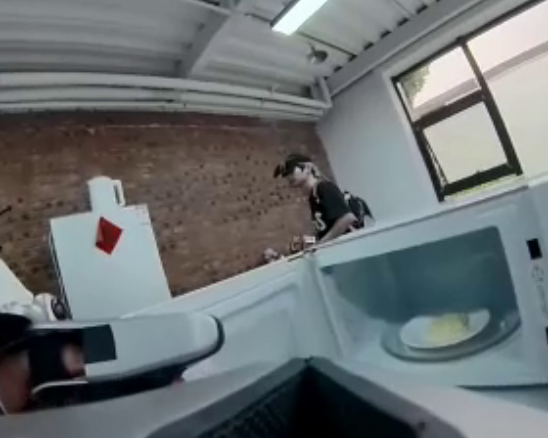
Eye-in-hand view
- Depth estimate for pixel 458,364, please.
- It's roughly 0.29 meters from the lens.
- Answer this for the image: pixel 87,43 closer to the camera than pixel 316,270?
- no
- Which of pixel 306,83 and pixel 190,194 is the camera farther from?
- Pixel 306,83, I'd say.
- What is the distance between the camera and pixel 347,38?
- Maybe 2.41 meters.
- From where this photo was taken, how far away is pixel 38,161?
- Looks like 1.63 meters.
